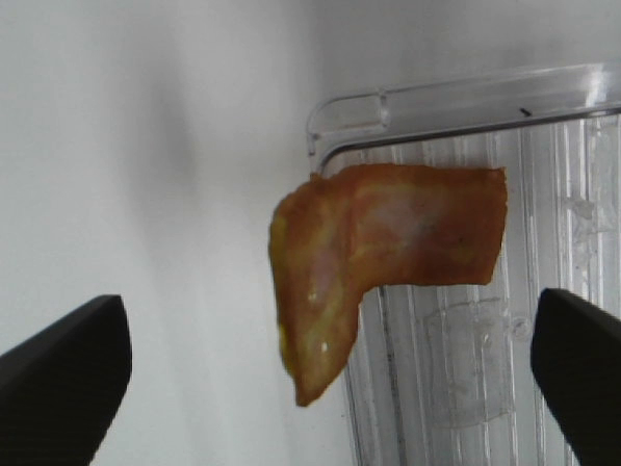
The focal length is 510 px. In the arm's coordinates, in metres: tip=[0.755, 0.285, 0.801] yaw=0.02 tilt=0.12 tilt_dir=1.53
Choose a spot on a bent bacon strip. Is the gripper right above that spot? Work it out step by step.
Bent bacon strip: at (386, 237)
Spot straight below the gripper: (330, 328)
Gap right in the image: about 0.021 m
Gap up in the image: about 0.003 m
Image right, in the arm's axes = (cos(yaw), sin(yaw)) = (cos(0.02), sin(0.02)) = (1.000, 0.020)
Image up, in the arm's axes = (-sin(yaw), cos(yaw)) = (-0.020, 1.000)
Move = gap right * image right + gap up * image up = 0.021 * (1.000, 0.020) + 0.003 * (-0.020, 1.000) = (0.021, 0.003) m
New position = tip + move = (0.755, 0.285) + (0.021, 0.003) = (0.776, 0.288) m
Distance to move = sqrt(0.021^2 + 0.003^2) = 0.021 m
Lined up (within 0.02 m)? 0.021 >= 0.02, so no
